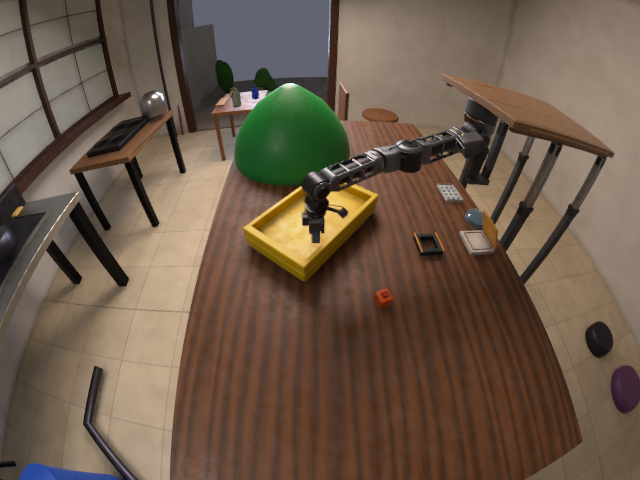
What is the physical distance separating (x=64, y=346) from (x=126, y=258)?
945mm

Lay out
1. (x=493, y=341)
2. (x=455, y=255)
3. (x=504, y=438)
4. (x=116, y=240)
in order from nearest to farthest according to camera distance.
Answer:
(x=504, y=438) → (x=493, y=341) → (x=455, y=255) → (x=116, y=240)

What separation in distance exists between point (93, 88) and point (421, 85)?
4334mm

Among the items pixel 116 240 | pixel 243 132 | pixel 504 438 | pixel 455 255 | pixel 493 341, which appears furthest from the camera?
pixel 116 240

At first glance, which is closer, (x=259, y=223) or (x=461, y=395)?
(x=461, y=395)

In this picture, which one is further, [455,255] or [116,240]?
[116,240]

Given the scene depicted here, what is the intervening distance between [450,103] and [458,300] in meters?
3.892

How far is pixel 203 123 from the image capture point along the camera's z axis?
3.918 m

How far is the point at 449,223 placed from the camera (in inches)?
46.25

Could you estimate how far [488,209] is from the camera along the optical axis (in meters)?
2.518

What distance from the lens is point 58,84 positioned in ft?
4.998

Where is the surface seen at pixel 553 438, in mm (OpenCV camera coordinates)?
(753, 640, 492)

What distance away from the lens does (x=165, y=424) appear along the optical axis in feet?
3.762

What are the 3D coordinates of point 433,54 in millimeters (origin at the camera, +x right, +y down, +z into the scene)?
(1595, -2607, 3049)

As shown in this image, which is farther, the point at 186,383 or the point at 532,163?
the point at 532,163

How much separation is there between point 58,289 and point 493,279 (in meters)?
3.166

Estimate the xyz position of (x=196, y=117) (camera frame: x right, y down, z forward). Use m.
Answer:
(-2.144, -2.127, 4.149)

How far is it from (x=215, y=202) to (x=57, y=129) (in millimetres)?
1879

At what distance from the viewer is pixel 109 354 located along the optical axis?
54.55 inches

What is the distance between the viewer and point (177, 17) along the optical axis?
244.4cm

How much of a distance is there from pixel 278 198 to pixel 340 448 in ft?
3.411

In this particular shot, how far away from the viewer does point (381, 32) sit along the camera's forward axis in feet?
9.353

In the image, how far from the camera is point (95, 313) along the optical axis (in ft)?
5.195
